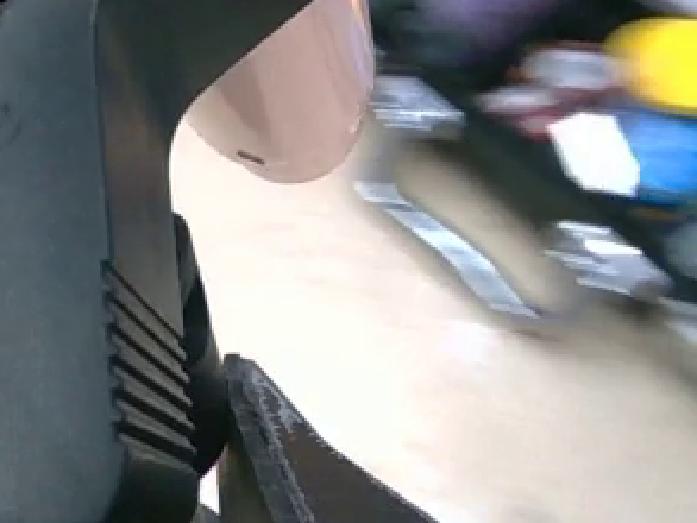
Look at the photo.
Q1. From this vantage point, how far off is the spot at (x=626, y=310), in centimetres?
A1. Somewhere near 40.2 cm.

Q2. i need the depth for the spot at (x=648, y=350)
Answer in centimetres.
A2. I'd say 39.3 cm.

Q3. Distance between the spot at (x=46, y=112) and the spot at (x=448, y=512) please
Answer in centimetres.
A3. About 30.0 cm.

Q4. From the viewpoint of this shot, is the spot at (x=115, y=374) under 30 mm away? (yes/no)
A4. No

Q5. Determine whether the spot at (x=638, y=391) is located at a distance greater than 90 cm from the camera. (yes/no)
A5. No

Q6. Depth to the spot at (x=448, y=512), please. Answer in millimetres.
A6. Looks like 360 mm.

